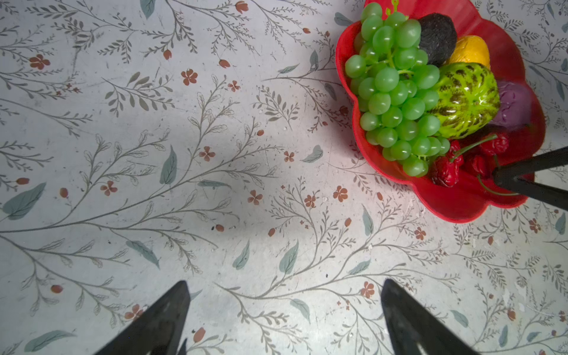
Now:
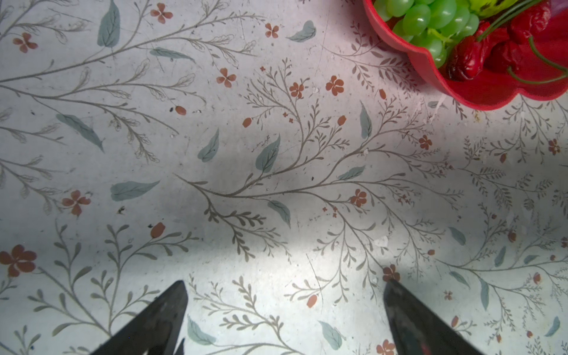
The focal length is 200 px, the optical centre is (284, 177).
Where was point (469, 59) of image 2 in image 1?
[447, 175]
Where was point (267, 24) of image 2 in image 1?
[285, 152]
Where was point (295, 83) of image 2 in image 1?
[308, 196]
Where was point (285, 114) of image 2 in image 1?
[302, 222]
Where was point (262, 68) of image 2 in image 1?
[282, 187]
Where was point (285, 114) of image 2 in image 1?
[301, 222]
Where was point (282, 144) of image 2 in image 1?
[300, 247]
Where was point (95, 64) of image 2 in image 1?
[157, 198]
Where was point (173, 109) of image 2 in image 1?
[214, 227]
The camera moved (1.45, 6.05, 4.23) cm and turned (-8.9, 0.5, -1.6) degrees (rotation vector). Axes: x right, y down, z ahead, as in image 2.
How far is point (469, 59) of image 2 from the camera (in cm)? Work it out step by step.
Same point in image 1: (447, 175)
Lens distortion: small, but non-square pixels can throw off triangulation
Depth ≈ 16.6 cm
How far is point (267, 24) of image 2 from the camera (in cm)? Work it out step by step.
Same point in image 1: (285, 152)
Lens distortion: small, but non-square pixels can throw off triangulation
Depth ≈ 16.6 cm
